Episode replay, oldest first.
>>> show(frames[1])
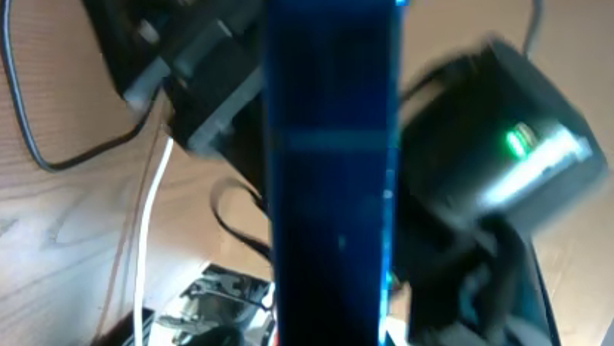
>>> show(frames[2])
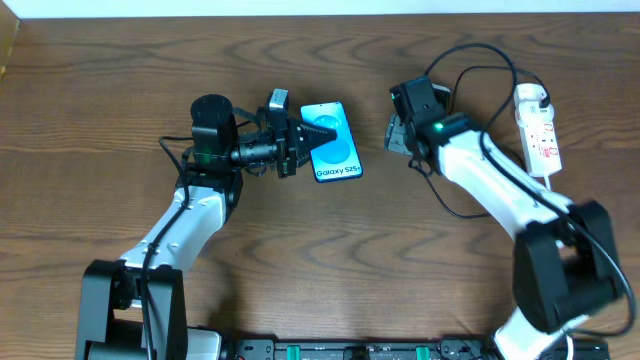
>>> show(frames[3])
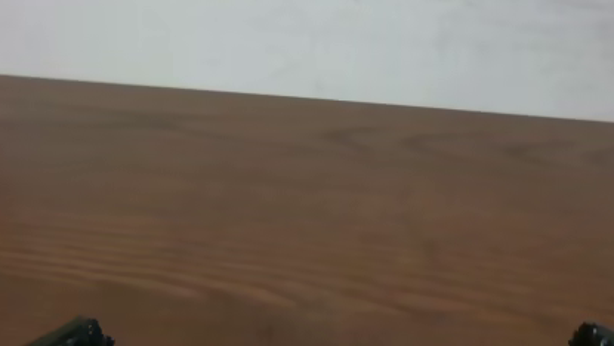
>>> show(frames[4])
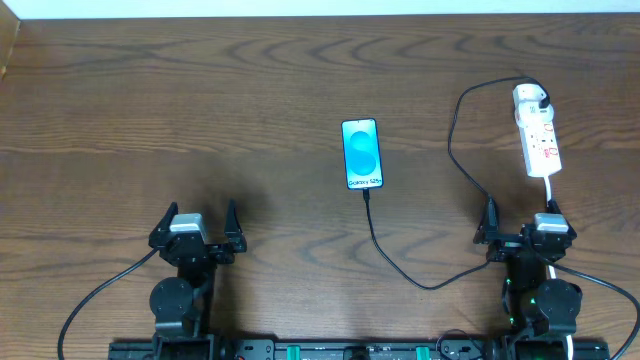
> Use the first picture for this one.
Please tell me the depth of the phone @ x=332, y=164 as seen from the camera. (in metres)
~0.049 metres
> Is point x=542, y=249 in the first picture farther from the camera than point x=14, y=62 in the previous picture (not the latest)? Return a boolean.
true
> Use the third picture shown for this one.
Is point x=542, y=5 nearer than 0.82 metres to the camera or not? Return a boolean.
true
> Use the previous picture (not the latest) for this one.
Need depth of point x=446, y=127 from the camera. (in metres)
~0.556 metres
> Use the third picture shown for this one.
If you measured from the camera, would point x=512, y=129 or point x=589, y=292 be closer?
point x=589, y=292
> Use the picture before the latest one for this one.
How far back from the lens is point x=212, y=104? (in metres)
~0.589 metres
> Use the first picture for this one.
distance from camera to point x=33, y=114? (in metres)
~0.337 metres
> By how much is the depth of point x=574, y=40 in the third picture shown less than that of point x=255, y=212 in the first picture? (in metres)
0.432 metres
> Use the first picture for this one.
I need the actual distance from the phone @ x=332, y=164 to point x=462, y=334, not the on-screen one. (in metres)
~0.173 metres
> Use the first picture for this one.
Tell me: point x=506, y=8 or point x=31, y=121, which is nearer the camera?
point x=31, y=121
